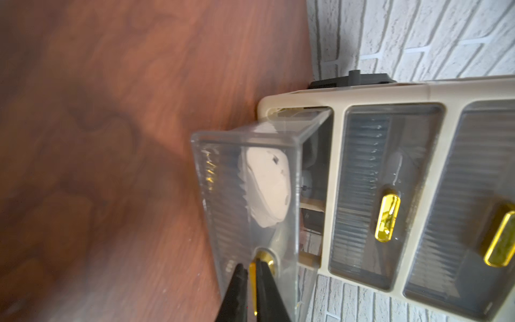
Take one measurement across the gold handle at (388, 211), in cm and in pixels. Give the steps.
Physical span ~ 5.0 cm
Opposite edges: (381, 242), (393, 192)
Span in pixels = sqrt((393 - 381)**2 + (242 - 192)**2) = 51 px
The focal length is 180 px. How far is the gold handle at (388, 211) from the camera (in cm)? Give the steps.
Distance = focal length * physical span / span in pixels = 180 * 5.0 / 51 = 17.6 cm
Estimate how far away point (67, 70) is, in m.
0.062
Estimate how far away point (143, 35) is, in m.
0.084
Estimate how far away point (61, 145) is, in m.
0.063
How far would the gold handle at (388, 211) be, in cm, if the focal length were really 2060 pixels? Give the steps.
Distance = focal length * physical span / span in pixels = 2060 * 5.0 / 51 = 202.0 cm
